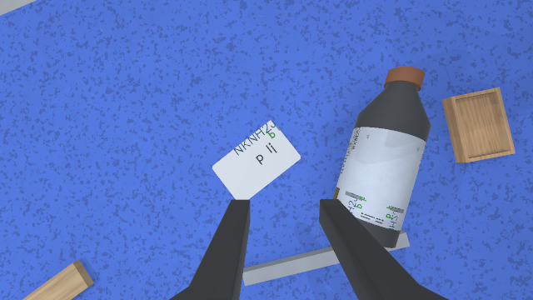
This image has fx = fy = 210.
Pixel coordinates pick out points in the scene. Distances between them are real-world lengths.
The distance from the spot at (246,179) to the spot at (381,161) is 133 mm.
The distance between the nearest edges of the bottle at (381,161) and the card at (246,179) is 44 mm.
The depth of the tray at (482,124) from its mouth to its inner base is 8 mm.
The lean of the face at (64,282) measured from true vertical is 90°.
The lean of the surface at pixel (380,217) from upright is 87°.
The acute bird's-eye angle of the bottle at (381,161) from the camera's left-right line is 73°.
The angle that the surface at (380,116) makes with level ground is 43°.
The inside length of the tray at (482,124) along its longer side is 61 mm.
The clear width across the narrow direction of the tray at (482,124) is 41 mm.
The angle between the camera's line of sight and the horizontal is 87°.
